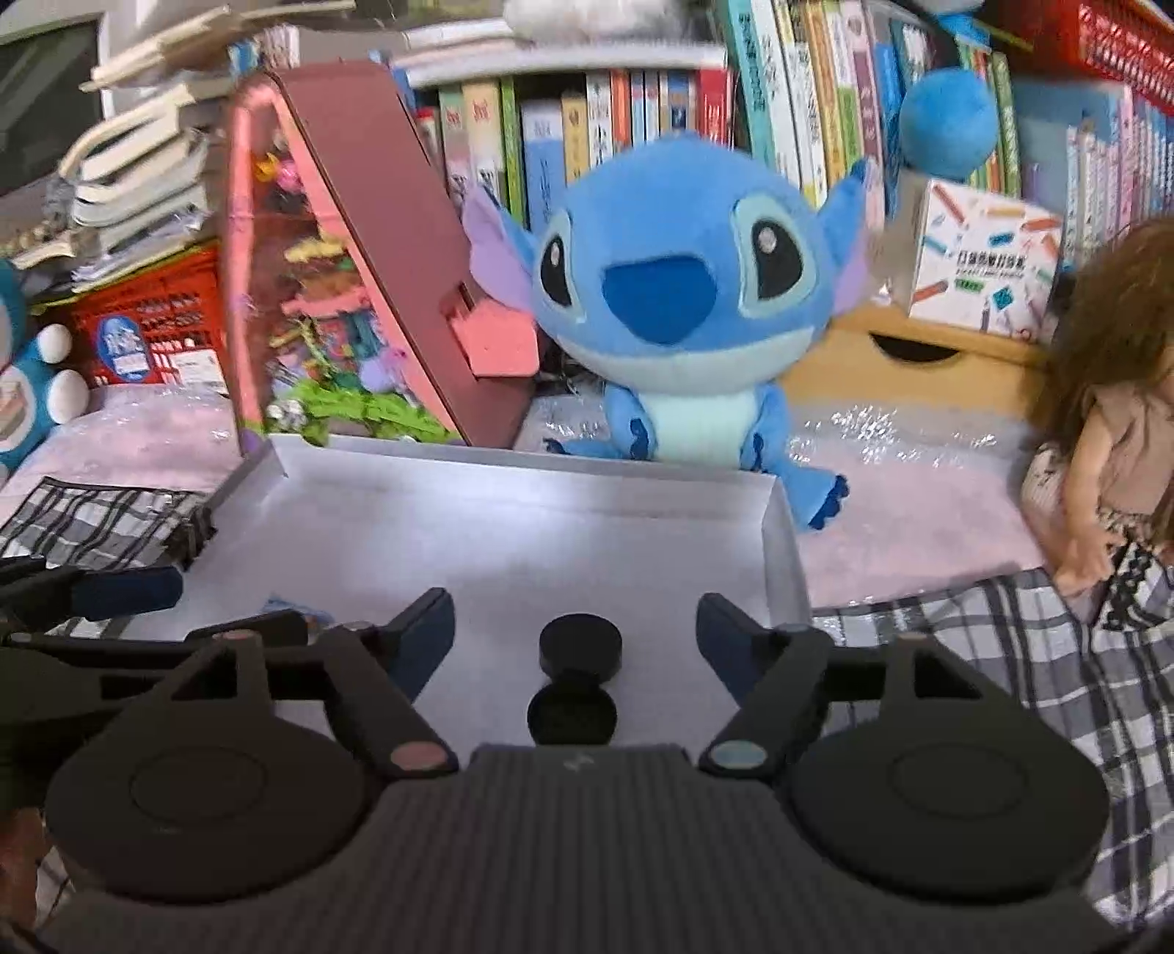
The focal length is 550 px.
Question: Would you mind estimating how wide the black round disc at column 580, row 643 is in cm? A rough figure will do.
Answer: Roughly 3 centimetres.

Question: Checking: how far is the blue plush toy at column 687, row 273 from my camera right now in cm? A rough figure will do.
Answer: The depth is 20 centimetres.

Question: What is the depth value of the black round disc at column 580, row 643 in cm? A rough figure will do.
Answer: About 21 centimetres from the camera.

